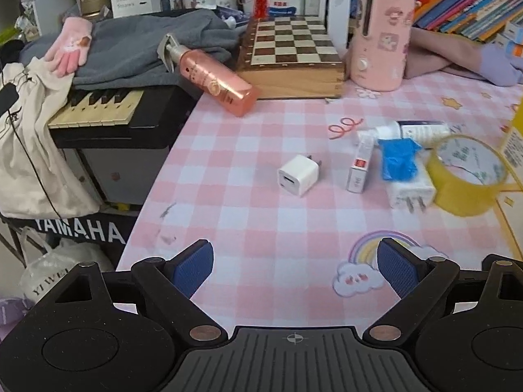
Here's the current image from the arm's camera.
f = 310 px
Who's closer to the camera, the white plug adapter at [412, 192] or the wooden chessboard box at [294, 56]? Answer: the white plug adapter
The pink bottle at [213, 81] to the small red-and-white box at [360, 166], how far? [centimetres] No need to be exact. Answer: 21 centimetres
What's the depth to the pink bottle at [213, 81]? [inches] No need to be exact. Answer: 14 inches
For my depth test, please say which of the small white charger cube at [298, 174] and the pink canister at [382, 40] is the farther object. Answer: the pink canister
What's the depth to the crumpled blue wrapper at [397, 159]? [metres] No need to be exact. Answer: 0.26 metres
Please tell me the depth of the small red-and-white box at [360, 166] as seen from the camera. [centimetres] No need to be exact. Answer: 28 centimetres
